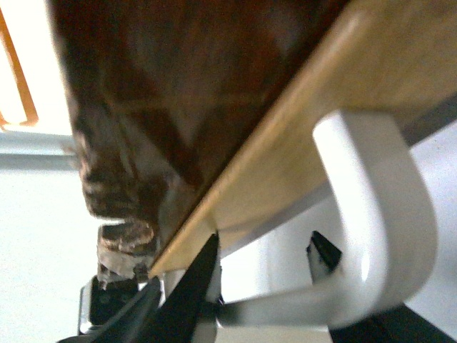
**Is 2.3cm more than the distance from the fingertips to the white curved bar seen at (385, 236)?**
no

